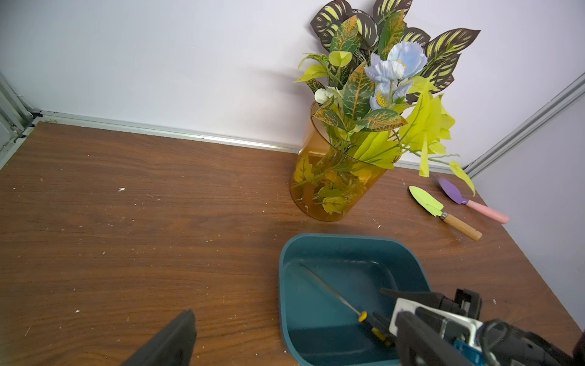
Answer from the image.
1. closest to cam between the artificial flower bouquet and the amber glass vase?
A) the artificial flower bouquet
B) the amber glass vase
A)
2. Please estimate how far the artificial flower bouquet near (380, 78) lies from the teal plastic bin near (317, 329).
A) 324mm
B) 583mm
A)
